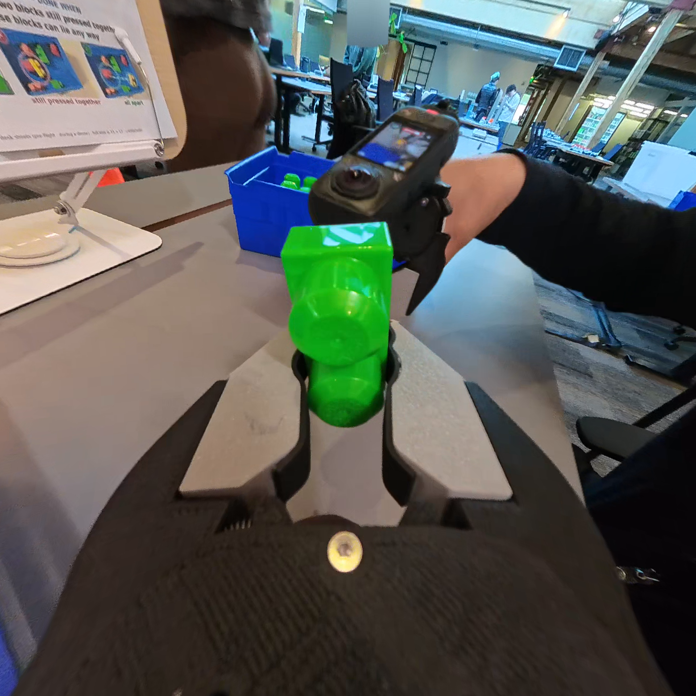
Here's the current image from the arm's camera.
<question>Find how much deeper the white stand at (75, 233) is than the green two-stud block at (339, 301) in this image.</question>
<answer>30.4 centimetres.</answer>
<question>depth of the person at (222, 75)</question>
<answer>Maybe 83.8 centimetres.</answer>
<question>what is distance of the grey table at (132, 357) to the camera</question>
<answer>Maybe 26.1 centimetres.</answer>
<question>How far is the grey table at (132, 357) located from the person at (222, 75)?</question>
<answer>The distance is about 99.3 centimetres.</answer>
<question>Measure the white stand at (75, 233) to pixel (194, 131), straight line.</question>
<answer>That's roughly 74.6 centimetres.</answer>
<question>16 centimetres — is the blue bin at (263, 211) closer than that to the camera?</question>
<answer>no</answer>
